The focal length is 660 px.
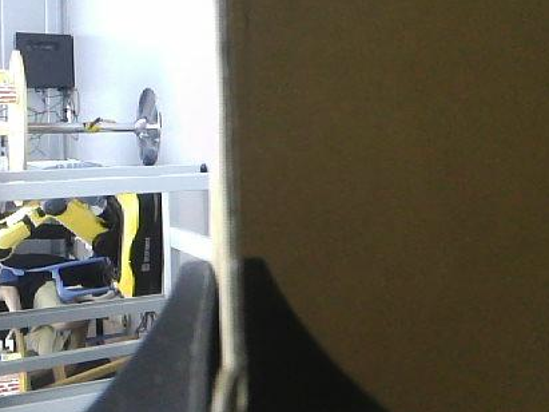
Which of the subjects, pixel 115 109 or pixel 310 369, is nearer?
pixel 310 369

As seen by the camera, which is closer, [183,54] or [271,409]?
[271,409]

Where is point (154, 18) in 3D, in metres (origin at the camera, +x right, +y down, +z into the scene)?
(-0.633, -0.993, 3.384)

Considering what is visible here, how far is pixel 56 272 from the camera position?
3.465m

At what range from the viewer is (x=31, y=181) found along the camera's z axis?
1.791 meters

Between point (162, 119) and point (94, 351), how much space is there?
119.7cm

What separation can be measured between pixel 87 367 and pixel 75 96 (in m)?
2.673

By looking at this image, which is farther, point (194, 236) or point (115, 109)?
point (115, 109)

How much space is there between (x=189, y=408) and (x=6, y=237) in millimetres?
3274

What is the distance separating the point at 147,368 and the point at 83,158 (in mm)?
4809

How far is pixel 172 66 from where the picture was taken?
10.430 feet

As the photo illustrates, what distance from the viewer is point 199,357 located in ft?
0.280

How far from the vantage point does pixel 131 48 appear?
3.758m

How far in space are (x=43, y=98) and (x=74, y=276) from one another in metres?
2.107

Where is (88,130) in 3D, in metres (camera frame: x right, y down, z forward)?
(-0.993, -0.401, 3.452)

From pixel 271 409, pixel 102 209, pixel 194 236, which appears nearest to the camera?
pixel 271 409

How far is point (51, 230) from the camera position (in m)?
3.486

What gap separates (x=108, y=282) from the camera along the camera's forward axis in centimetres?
353.4

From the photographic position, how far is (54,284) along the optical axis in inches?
139.47

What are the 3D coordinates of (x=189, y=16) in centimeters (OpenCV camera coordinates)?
(-39.2, -87.2, 296.1)

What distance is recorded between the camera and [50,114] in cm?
506.5

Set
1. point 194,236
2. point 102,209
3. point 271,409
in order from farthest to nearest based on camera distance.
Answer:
point 102,209 > point 194,236 > point 271,409

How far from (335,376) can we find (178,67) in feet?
10.355
